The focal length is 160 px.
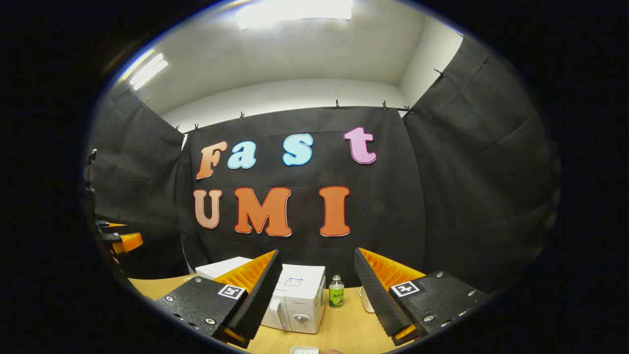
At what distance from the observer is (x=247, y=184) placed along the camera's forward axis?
33.14 inches

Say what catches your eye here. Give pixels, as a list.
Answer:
- microwave (295, 298)

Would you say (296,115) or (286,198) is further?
(296,115)

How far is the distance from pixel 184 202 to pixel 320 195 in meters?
0.93

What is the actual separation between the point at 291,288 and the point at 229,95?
265.9cm

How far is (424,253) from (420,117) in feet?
3.17

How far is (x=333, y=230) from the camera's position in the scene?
74.7 centimetres

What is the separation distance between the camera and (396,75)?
1487 millimetres

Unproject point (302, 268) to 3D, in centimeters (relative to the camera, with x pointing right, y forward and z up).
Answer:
(-4.8, 51.6, -38.5)

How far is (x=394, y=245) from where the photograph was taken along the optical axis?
0.69 metres

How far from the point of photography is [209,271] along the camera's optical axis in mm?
342

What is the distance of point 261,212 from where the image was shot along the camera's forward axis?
2.600 feet

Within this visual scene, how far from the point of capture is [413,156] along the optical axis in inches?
31.48

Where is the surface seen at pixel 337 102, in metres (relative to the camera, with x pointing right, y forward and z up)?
(0.161, 0.995, 0.651)

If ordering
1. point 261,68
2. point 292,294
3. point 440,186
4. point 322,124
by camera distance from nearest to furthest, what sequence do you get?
point 292,294, point 440,186, point 322,124, point 261,68

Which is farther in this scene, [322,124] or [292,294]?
[322,124]

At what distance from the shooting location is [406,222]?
2.317 feet

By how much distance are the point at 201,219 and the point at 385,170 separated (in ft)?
3.94
